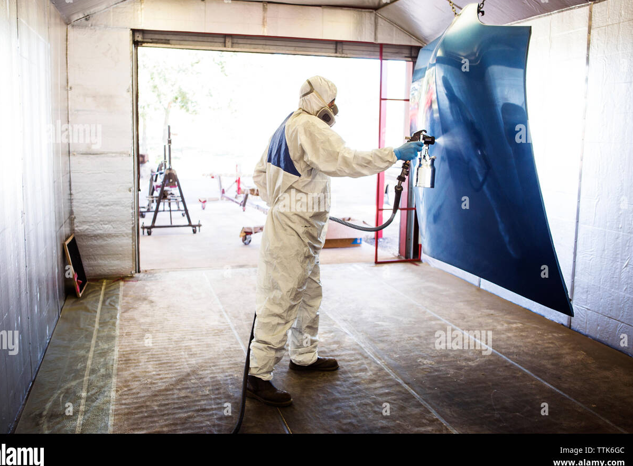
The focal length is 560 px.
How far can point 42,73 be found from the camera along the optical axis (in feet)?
12.2

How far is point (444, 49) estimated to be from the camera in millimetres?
3175

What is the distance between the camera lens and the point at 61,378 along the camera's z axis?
3.17 m

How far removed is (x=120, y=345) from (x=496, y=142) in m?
2.65

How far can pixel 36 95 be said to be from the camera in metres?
3.46

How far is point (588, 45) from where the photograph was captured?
153 inches

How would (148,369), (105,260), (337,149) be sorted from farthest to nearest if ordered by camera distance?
(105,260)
(148,369)
(337,149)

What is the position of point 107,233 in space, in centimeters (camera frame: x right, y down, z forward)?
(-200, 0, 537)

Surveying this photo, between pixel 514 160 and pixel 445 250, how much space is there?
32.5 inches

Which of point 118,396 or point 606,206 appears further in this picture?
point 606,206

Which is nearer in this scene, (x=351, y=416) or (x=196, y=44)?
(x=351, y=416)

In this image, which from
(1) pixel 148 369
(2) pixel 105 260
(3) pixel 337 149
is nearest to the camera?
(3) pixel 337 149

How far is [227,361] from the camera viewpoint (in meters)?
3.48

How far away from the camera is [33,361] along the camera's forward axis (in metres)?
3.11

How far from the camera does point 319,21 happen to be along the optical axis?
5.67 meters

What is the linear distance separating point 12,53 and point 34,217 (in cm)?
98

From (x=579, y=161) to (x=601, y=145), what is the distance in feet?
0.75

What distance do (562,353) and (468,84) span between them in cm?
190

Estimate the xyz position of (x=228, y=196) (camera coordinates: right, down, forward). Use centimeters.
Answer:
(-187, -77, 1193)

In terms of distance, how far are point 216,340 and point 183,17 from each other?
318 cm

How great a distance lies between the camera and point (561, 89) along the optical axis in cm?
415

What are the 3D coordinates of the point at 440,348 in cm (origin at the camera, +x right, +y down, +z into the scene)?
(82, 76, 375)

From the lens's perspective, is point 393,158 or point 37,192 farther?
point 37,192
